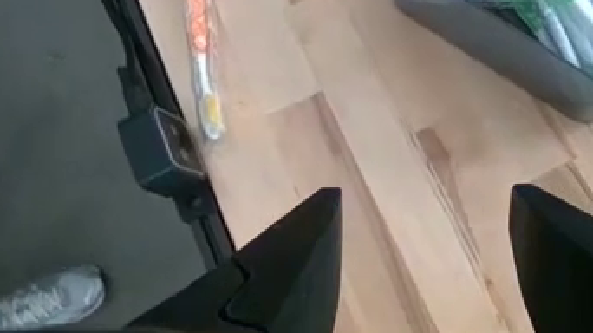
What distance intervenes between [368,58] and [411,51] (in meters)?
0.03

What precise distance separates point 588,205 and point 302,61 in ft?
0.71

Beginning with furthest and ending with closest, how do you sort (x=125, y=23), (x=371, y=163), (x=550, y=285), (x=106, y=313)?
(x=106, y=313)
(x=125, y=23)
(x=371, y=163)
(x=550, y=285)

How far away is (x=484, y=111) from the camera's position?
368mm

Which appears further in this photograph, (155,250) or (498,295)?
(155,250)

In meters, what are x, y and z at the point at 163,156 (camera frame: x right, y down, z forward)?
(-0.077, -0.007, 0.349)

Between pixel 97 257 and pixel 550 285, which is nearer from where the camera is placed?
pixel 550 285

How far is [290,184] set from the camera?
387 millimetres

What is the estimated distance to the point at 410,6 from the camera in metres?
0.37

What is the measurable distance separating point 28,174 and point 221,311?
56.32 inches

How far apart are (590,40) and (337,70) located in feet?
0.56

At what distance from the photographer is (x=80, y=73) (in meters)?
1.39

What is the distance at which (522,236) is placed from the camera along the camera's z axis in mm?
96

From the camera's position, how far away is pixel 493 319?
343mm

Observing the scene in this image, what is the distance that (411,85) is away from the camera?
0.38 metres

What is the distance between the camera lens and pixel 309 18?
0.41 metres

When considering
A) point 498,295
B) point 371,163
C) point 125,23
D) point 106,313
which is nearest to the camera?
point 498,295

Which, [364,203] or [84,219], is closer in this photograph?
[364,203]

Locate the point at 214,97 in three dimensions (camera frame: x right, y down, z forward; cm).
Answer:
(-5.6, -4.9, 40.7)

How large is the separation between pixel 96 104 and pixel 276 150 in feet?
3.53

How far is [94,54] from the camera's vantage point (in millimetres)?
1395

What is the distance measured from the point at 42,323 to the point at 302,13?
3.405 feet

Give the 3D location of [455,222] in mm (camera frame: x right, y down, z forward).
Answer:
(103, 36, 359)
